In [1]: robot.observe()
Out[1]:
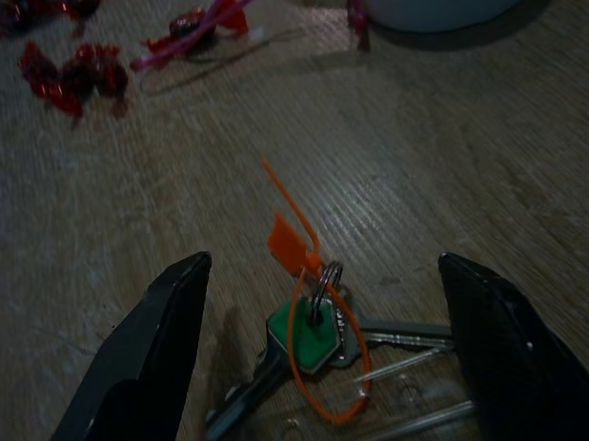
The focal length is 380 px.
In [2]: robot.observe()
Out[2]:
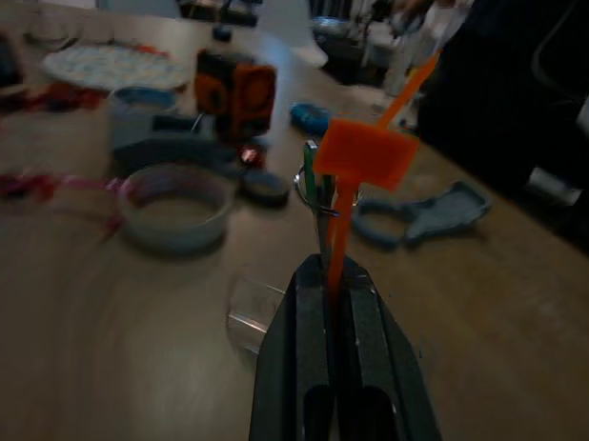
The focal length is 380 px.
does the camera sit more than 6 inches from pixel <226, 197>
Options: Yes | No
Yes
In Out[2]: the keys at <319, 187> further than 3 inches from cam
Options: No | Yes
Yes
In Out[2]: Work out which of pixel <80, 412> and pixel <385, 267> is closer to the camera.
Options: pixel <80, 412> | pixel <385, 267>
pixel <80, 412>
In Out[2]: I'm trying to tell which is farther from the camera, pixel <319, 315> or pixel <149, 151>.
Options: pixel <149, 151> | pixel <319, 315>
pixel <149, 151>
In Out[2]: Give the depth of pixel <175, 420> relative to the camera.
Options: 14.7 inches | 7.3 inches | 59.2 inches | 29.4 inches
7.3 inches
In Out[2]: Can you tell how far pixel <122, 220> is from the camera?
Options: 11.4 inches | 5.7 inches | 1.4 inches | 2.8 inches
11.4 inches
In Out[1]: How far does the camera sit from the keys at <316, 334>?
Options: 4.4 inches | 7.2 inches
4.4 inches
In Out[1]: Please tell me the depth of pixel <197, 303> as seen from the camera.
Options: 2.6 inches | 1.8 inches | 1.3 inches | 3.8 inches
3.8 inches
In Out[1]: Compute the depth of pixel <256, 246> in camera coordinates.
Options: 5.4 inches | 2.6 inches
5.4 inches
